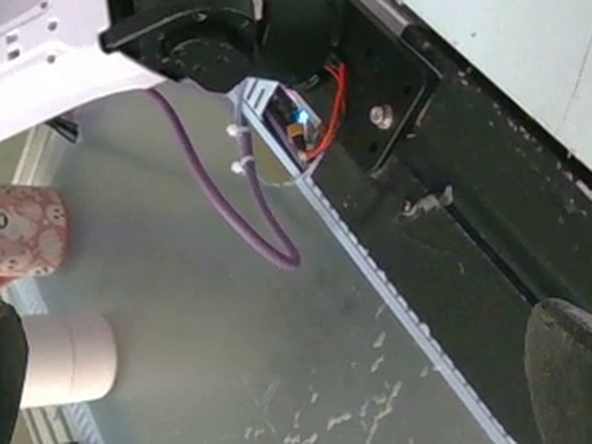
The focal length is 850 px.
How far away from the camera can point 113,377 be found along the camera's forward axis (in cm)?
73.0

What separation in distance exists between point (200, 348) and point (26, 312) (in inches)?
12.20

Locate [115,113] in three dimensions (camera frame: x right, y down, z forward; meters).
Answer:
(-0.159, -0.095, 0.743)

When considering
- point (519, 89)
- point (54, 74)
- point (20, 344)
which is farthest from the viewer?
point (54, 74)

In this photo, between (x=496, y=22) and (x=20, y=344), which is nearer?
(x=20, y=344)

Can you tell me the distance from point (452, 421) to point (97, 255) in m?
0.414

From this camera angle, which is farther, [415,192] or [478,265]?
[415,192]

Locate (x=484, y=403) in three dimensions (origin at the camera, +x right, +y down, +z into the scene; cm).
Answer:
(9.5, 9.2, 43.5)

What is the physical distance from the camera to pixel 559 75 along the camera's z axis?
1.346ft

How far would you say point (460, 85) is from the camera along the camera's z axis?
1.491 ft

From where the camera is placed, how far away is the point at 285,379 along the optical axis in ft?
1.825

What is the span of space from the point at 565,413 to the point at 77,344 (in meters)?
0.630

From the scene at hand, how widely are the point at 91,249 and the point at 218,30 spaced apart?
1.262 ft

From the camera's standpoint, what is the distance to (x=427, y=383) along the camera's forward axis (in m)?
0.466

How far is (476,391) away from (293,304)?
0.503ft

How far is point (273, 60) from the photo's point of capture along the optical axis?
0.488m

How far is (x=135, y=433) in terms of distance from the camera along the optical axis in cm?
70.4

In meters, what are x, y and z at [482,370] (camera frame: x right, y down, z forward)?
(0.095, 0.075, 0.436)

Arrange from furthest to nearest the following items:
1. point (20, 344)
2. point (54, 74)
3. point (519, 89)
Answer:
1. point (54, 74)
2. point (519, 89)
3. point (20, 344)

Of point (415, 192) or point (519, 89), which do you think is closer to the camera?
point (519, 89)

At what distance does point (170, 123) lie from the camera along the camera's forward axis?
66.0 centimetres

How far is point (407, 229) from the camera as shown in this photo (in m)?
0.476

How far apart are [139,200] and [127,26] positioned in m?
0.295
